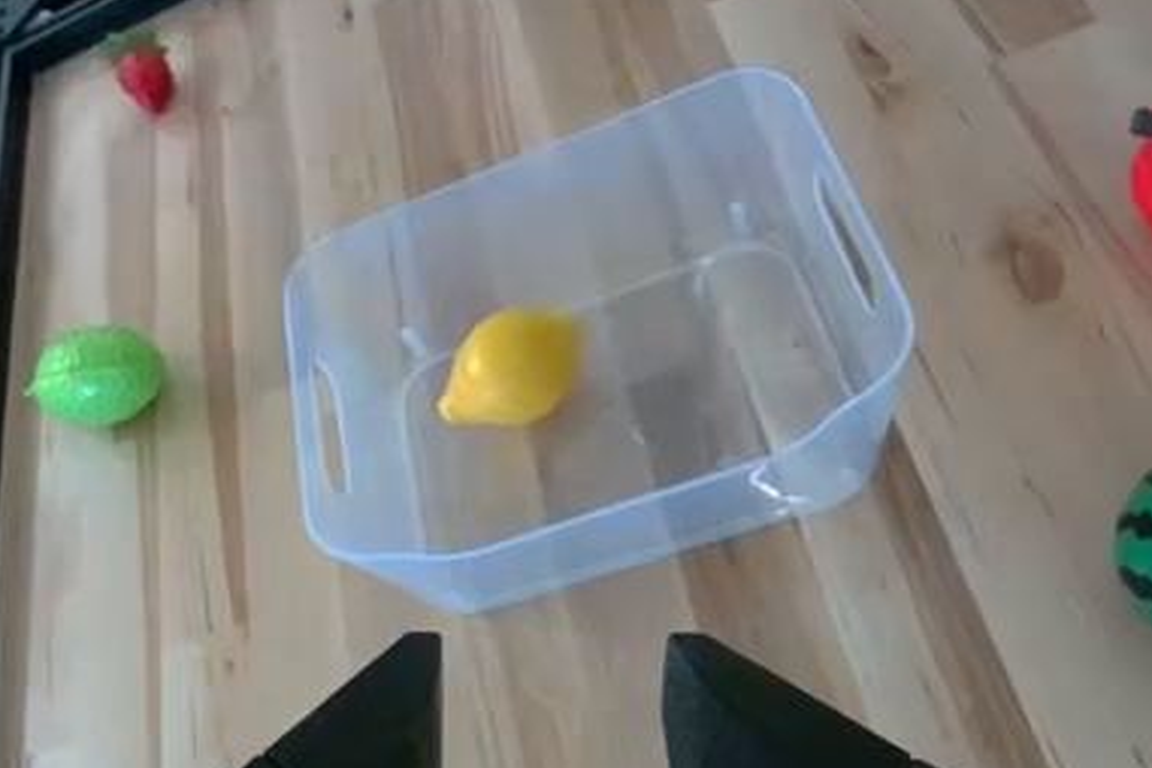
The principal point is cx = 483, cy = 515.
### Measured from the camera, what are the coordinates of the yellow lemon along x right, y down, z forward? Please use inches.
(0.5, -2.4, 14.8)

